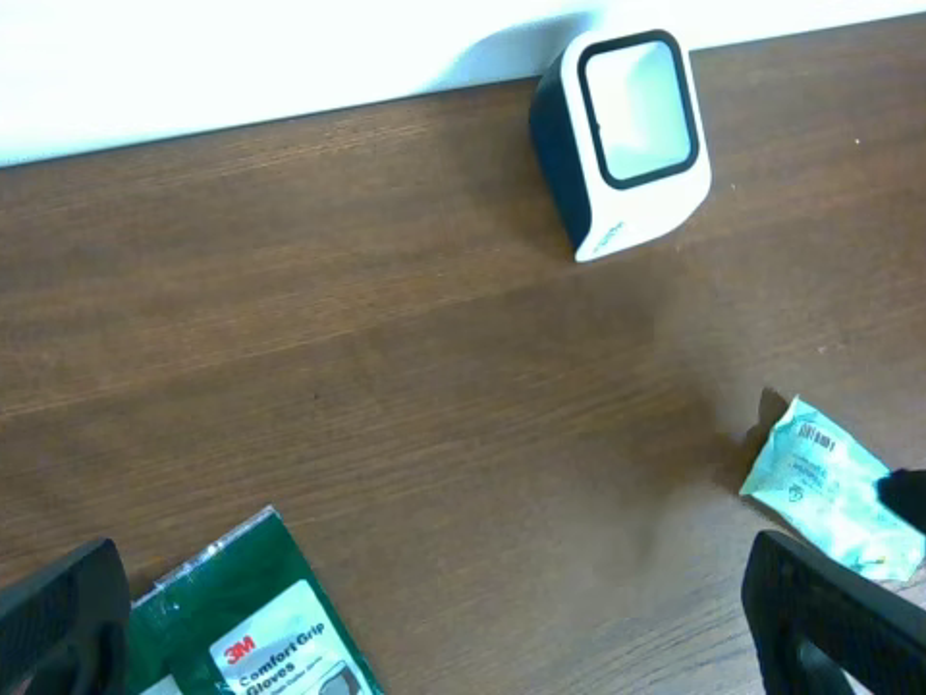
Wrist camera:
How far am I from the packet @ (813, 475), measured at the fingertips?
398 mm
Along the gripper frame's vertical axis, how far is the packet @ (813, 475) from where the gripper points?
down 181 mm
